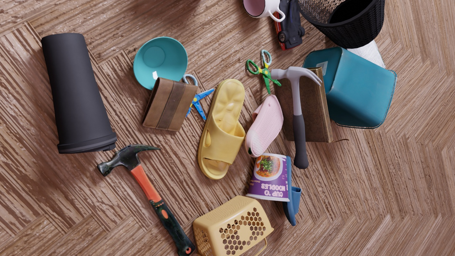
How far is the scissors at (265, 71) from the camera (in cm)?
90.6
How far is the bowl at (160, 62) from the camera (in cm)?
70.5
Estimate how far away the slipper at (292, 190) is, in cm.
96.9
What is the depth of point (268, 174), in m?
0.843
